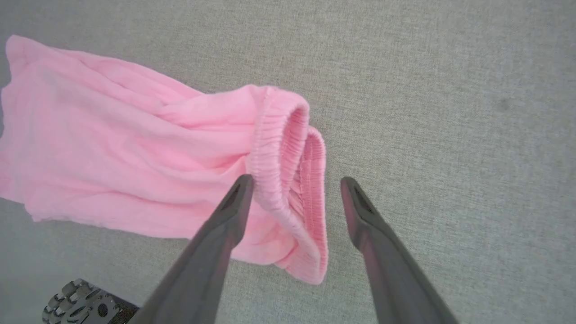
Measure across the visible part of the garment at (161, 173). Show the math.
Physical size ≈ 12.7 cm
Opposite edges: (148, 235), (182, 84)
Size in the image = √((182 - 148)² + (235 - 84)²) = 155 px
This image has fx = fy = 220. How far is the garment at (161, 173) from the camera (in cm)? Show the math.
Distance from the camera = focal length · physical size / size in the image = 220 · 12.7 / 155 = 18.0 cm
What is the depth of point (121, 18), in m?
0.203
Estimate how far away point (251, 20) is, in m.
0.177
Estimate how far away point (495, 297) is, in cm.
12.9
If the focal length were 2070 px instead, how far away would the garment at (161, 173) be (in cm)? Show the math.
Distance from the camera = focal length · physical size / size in the image = 2070 · 12.7 / 155 = 169.6 cm
